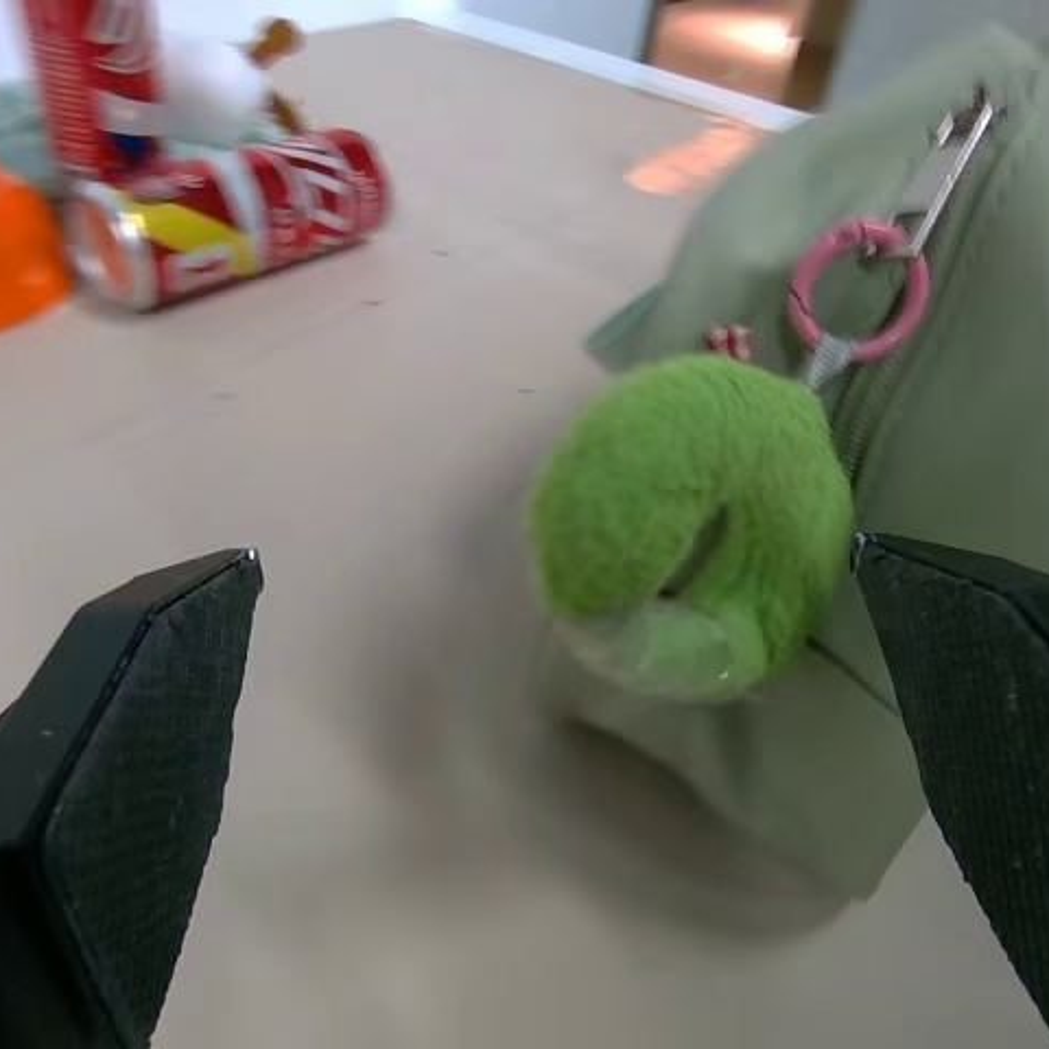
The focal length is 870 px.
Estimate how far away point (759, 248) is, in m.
0.165
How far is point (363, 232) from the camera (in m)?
0.439
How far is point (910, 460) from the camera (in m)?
0.145
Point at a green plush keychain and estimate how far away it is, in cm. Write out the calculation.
Location: (693, 501)
Edge pixels: (691, 355), (691, 698)
Span in the image = 698 - 355 = 343 px
Physical span ~ 5.5 cm
Depth = focal length * physical span / span in the image = 870 * 5.5 / 343 = 14.0 cm
